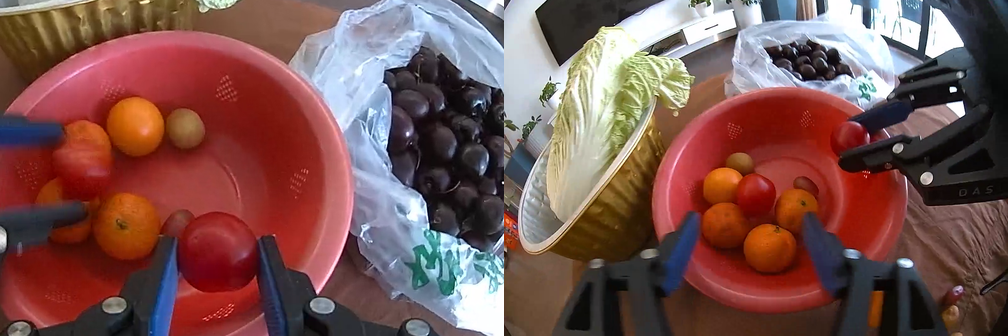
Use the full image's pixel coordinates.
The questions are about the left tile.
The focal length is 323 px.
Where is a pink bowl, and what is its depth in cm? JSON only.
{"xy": [268, 135], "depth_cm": 18.7}
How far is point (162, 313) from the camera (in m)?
0.080
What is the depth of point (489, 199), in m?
0.150
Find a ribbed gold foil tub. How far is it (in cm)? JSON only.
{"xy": [90, 30], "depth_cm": 19.9}
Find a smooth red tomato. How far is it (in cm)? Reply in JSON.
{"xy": [217, 258], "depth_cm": 10.7}
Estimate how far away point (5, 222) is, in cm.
10.8
